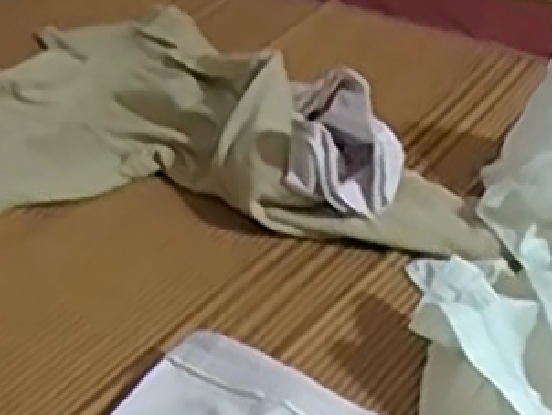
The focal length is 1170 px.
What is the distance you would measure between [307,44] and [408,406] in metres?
0.542

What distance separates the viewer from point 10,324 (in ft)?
2.536

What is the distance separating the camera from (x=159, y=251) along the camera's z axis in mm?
870

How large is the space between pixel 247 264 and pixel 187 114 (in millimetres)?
183

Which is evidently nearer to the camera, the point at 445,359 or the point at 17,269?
the point at 445,359

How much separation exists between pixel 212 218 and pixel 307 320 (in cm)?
14.7

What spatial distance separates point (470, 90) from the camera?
45.68 inches

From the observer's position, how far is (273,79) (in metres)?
0.941

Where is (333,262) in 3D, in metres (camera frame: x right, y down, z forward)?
(0.043, 0.041, 0.874)

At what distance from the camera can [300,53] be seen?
1163mm

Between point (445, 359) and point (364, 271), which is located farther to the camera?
point (364, 271)

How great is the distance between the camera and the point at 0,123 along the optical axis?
96.1 centimetres

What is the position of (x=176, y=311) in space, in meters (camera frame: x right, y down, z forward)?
(-0.069, 0.072, 0.800)

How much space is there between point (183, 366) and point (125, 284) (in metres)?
0.137

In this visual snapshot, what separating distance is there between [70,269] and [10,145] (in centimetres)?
15.9

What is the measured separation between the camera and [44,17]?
1.185 meters

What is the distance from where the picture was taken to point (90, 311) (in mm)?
794

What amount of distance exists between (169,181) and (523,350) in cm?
34.8

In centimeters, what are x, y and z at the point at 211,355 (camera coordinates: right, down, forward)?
(-4.0, 9.0, 70.7)

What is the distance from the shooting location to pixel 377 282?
2.799 ft
